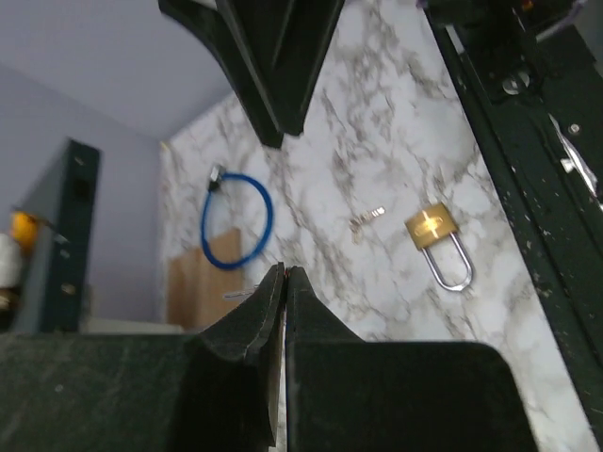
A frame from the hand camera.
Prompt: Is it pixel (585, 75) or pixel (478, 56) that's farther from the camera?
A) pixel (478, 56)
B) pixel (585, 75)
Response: A

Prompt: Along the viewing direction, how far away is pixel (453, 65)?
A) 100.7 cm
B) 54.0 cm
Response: B

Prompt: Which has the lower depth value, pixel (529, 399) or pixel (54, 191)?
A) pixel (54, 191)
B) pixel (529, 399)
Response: B

